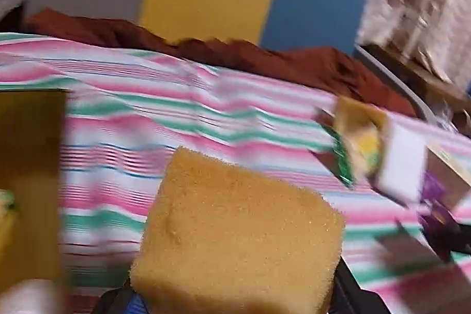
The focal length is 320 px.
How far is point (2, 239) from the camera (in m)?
0.165
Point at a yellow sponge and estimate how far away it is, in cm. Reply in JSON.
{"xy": [240, 256], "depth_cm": 9.0}
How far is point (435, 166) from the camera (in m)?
0.381
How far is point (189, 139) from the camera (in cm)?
29.5
